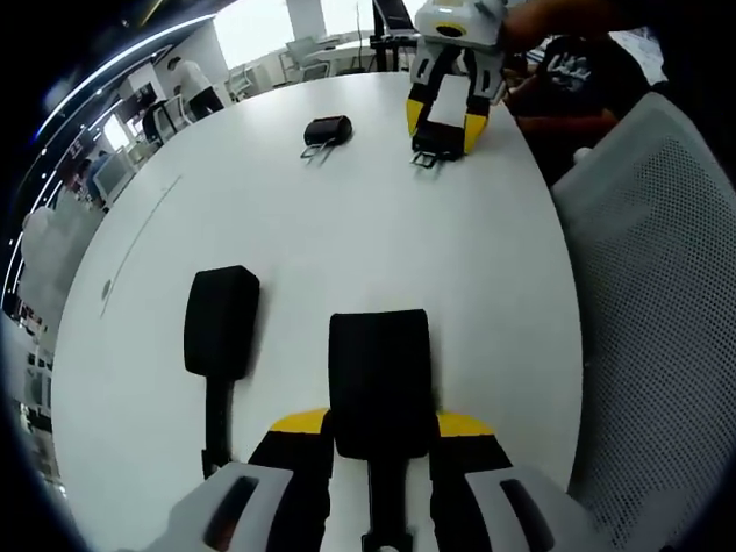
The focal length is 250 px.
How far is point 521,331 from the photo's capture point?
12.6 cm

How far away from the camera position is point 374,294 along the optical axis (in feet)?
0.498

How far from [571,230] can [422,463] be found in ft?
0.752

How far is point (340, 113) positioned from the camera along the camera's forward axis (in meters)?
0.308

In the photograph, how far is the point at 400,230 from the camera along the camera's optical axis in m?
0.175

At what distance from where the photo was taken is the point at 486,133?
24.4 centimetres

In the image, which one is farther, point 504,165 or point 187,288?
point 504,165

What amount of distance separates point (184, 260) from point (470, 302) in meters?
0.256

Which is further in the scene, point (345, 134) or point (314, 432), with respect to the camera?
point (345, 134)

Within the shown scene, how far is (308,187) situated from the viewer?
0.707 ft

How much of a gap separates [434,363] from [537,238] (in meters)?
0.128

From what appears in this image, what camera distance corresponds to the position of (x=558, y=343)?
0.117m

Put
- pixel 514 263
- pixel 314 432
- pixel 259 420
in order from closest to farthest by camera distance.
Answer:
pixel 314 432, pixel 259 420, pixel 514 263

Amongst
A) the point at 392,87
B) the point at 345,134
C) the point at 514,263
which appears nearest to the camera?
the point at 514,263

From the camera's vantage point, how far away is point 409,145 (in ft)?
0.767

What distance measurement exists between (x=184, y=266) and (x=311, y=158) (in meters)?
0.174

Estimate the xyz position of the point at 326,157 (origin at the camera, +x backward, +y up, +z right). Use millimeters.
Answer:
(-239, 127, -45)

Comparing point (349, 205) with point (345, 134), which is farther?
point (345, 134)

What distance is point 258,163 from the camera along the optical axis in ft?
0.855

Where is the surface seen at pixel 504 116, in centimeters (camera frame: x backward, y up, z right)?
(-27.5, 24.9, 20.3)

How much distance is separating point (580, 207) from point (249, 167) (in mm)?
366

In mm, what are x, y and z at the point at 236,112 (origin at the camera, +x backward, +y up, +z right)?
(-463, 428, -339)

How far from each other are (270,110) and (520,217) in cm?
48.0
